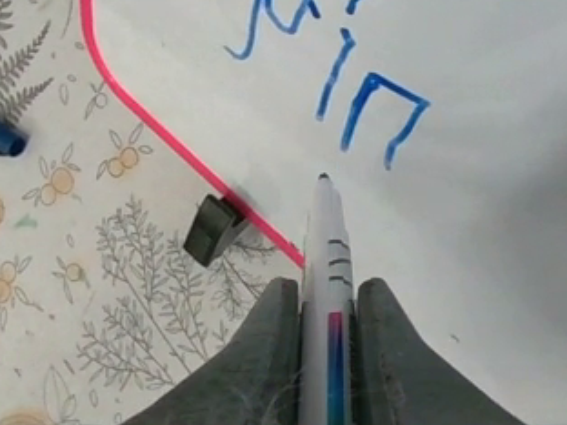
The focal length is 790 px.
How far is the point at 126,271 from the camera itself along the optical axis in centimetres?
35.6

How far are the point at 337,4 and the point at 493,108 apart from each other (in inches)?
1.97

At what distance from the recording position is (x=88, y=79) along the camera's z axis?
37.1 cm

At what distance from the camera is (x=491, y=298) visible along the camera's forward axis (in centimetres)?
22.5

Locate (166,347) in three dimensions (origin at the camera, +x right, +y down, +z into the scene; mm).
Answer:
(-50, 59, 346)

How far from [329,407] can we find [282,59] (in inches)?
5.72

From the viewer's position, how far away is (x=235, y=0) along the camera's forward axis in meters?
0.233

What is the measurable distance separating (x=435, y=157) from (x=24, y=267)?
0.237 meters

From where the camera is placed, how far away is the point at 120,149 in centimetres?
36.1

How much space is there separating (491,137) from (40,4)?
0.886 feet

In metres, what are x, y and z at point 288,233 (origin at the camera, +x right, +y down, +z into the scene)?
(0.002, 0.008, 0.291)

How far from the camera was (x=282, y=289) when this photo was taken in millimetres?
138

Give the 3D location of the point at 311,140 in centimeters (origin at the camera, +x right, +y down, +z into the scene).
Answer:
(0.9, -2.2, 24.5)

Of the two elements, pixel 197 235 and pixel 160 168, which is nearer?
pixel 197 235

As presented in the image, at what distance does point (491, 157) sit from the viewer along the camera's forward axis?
192 mm

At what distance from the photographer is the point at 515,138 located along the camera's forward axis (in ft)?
0.601

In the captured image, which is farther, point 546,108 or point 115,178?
point 115,178

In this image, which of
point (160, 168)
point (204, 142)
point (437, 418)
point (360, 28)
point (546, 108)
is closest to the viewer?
point (437, 418)

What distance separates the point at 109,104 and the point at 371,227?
168 mm

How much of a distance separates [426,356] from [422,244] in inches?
5.24

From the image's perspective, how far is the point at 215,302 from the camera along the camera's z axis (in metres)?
0.339

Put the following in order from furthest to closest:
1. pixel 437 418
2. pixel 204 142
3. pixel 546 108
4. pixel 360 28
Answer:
1. pixel 204 142
2. pixel 360 28
3. pixel 546 108
4. pixel 437 418

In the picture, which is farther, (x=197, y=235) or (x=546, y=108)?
(x=197, y=235)
